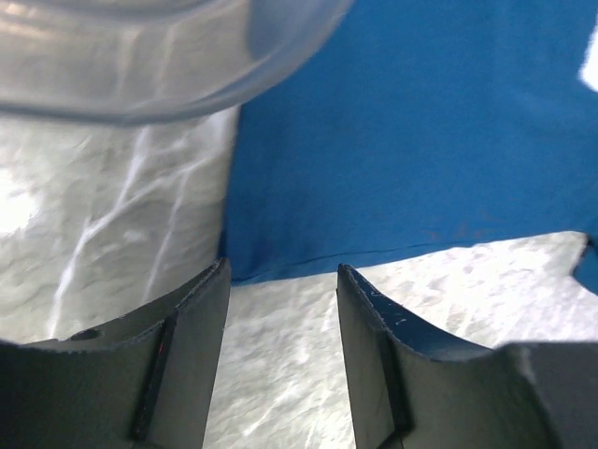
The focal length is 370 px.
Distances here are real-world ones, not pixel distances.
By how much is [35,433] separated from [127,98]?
0.362ft

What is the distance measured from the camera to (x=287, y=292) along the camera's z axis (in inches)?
7.55

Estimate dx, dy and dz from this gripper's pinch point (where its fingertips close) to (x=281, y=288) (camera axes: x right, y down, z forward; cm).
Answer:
(-0.2, 1.4, 4.0)

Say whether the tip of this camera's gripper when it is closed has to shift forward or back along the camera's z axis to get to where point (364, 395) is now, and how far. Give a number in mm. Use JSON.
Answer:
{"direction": "back", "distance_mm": 60}

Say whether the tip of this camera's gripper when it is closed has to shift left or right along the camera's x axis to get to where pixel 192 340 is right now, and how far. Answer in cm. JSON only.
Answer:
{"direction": "left", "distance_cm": 2.3}

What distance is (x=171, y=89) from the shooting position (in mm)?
133

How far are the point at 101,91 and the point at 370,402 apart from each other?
4.94 inches

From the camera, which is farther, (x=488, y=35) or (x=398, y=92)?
(x=488, y=35)

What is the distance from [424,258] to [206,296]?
173mm

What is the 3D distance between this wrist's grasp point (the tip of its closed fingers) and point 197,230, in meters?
0.04

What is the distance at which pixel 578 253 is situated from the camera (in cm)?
38.1

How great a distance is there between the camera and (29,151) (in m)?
0.12

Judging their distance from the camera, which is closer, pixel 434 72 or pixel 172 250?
pixel 172 250

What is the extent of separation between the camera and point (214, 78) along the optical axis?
0.14 metres

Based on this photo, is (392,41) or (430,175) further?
(430,175)

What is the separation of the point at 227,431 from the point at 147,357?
0.16m

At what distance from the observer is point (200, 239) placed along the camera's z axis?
15.7 centimetres

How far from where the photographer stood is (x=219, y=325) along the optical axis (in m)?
0.13

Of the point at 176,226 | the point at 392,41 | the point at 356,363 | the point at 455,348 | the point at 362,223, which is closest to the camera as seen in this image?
the point at 455,348

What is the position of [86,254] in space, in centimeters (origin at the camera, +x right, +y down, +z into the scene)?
(-7.9, 1.0, 13.6)

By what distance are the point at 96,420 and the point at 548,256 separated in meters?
0.40

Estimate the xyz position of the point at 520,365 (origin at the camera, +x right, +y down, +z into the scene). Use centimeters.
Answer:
(2.0, 1.3, 3.3)

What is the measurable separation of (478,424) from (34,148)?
139 millimetres

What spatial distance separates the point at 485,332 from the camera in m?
0.33

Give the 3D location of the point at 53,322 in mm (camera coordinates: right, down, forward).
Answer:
(-93, 36, 137)

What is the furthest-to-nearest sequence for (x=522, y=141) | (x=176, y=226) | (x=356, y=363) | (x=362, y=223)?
(x=522, y=141)
(x=362, y=223)
(x=176, y=226)
(x=356, y=363)

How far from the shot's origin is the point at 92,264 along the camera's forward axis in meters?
0.14
